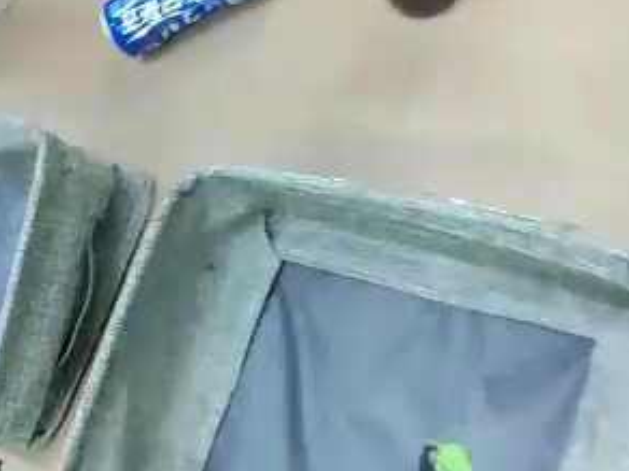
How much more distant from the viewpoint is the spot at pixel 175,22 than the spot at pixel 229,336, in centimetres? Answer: Approximately 9.4 cm.
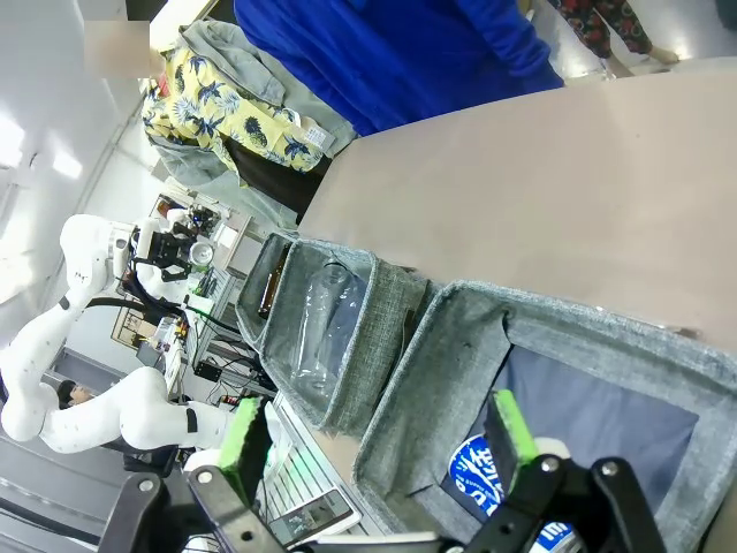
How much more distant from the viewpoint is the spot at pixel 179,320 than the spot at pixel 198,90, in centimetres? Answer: Approximately 163.3 cm.
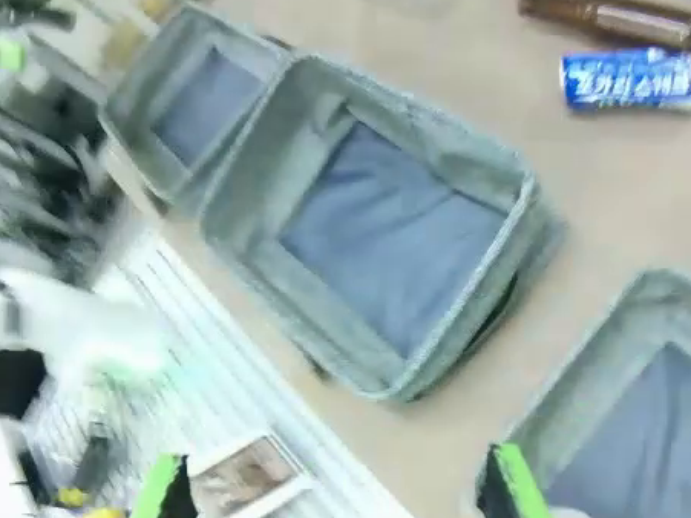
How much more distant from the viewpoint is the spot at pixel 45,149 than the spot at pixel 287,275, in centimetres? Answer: Approximately 150.3 cm.
